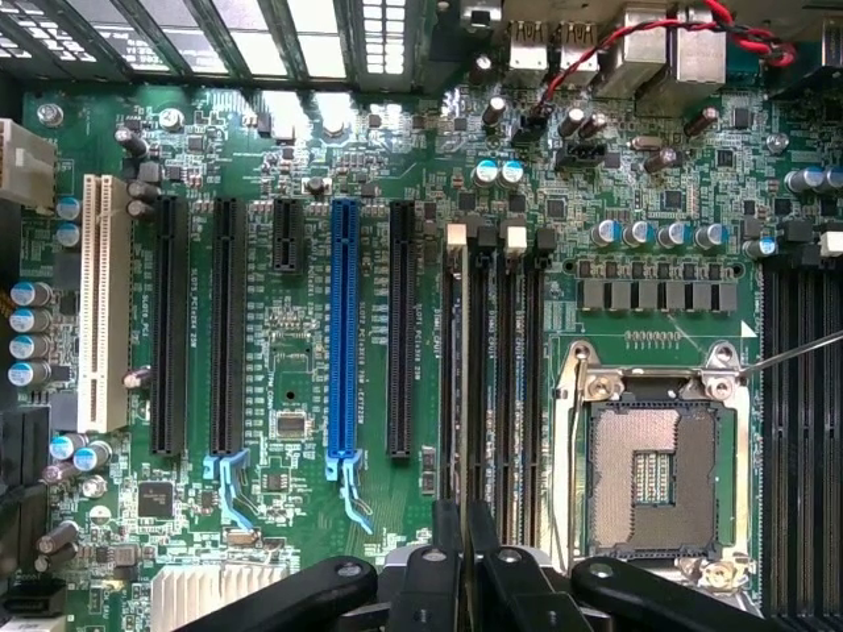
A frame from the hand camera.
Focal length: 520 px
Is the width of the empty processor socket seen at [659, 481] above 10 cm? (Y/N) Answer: N
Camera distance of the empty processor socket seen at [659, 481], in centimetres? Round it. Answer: ~20 cm
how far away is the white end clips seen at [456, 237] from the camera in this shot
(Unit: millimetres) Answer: ~175 mm
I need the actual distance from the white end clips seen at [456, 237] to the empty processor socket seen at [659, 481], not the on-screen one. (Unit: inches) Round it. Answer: ~5 in
